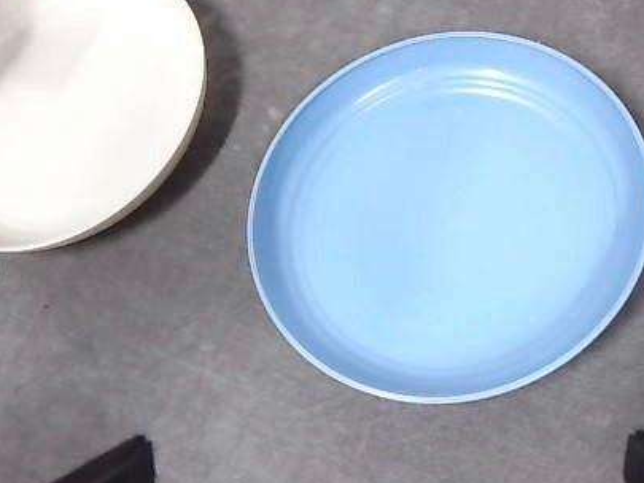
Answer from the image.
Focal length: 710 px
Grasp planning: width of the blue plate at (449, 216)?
Around 20.1 cm, I'd say.
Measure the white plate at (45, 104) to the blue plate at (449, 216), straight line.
It's about 27.6 cm.
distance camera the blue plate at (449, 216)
37.2 cm, roughly.
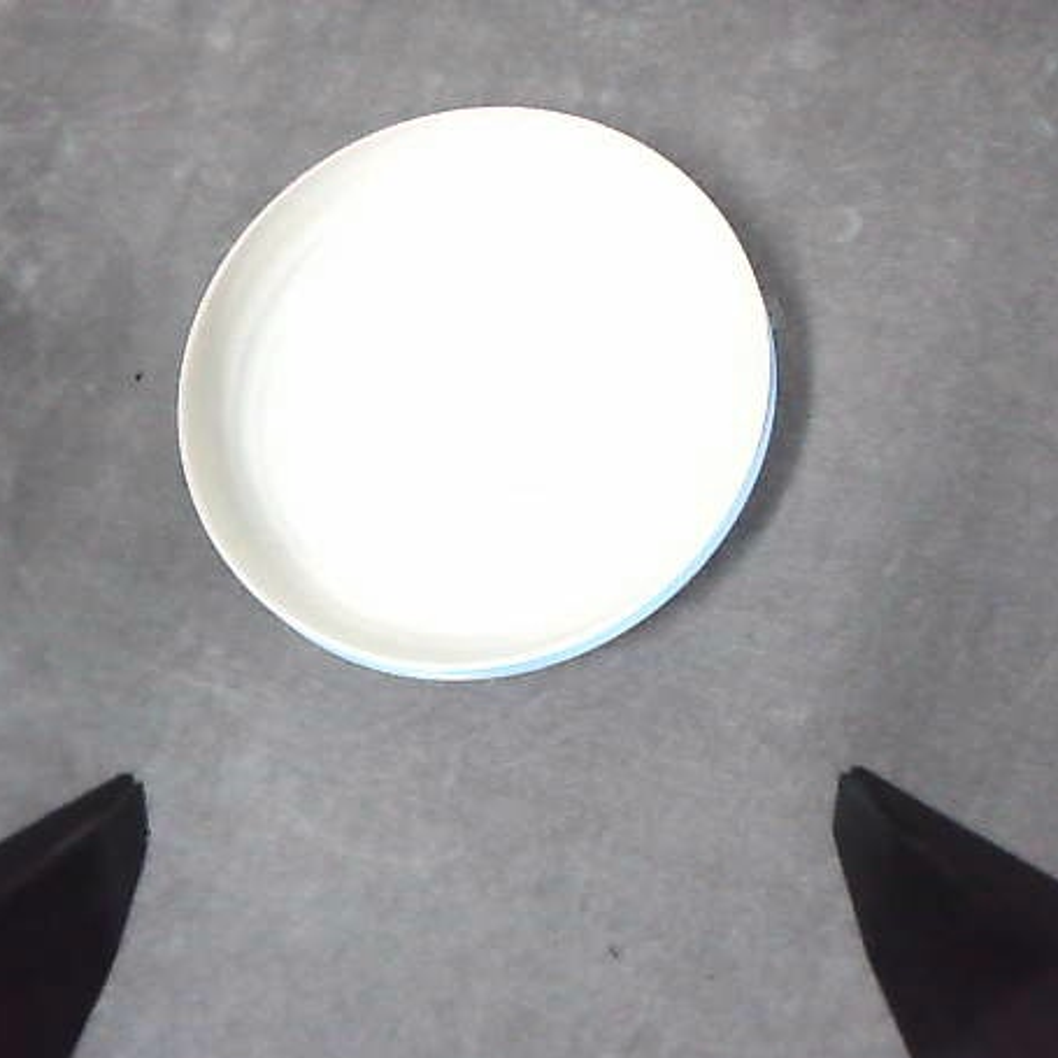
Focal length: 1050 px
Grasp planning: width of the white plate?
Around 20.9 cm, I'd say.
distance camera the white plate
37.9 cm, roughly.
